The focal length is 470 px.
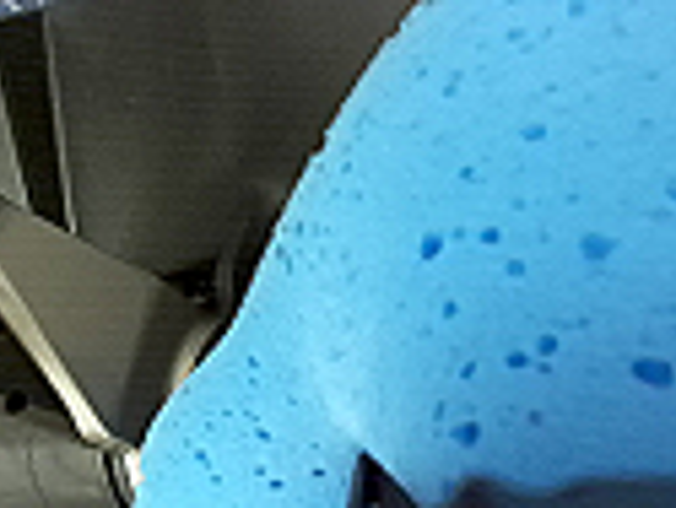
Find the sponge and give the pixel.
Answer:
(538, 245)

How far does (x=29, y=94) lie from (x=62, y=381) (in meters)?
0.280

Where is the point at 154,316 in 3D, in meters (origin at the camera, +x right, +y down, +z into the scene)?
(-0.085, 0.029, 0.216)

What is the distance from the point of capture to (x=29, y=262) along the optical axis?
0.185m

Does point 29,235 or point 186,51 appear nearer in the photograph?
point 29,235

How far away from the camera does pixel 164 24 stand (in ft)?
1.074

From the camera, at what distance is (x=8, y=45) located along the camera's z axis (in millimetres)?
355

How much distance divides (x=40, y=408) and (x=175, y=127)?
0.675 feet

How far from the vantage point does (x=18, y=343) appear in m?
0.186

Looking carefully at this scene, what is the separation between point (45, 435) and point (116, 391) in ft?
0.129

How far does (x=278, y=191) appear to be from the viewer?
262mm

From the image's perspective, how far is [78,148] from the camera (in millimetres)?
367

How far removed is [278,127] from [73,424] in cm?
17.5

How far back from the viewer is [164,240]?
0.338 m

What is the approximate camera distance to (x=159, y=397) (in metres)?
0.206

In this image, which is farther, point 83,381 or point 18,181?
point 18,181

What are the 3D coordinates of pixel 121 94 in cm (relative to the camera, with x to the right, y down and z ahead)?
(-16.0, -11.8, 34.6)

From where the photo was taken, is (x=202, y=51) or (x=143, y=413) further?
(x=202, y=51)
